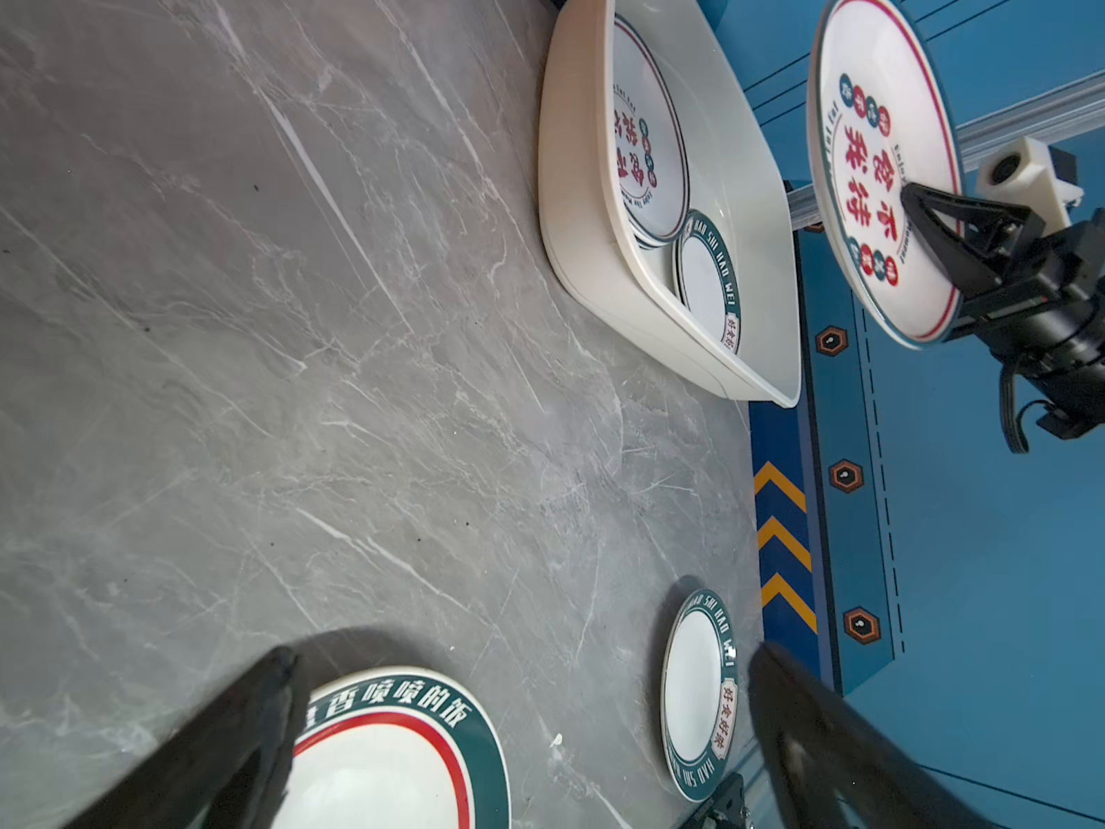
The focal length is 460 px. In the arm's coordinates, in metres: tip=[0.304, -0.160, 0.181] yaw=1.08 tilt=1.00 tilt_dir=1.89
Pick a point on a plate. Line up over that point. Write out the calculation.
Plate: pixel (398, 749)
Spot straight below the gripper: (243, 582)
Gap right in the picture ~ 0.080 m
Gap up in the picture ~ -0.086 m
Picture right, in the arm's axes = (cos(yaw), sin(yaw)) = (cos(1.08), sin(1.08)) = (0.471, 0.882)
Picture up, in the arm's axes = (-sin(yaw), cos(yaw)) = (-0.882, 0.471)
Move = gap right * picture right + gap up * picture up = 0.080 * (0.471, 0.882) + (-0.086) * (-0.882, 0.471) = (0.114, 0.030) m
New position = tip + move = (0.304, -0.160) + (0.114, 0.030) = (0.418, -0.130) m
Length of the move = sqrt(0.114**2 + 0.030**2) = 0.118 m
Lined up before the move (within 0.02 m)? 0.118 >= 0.02, so no
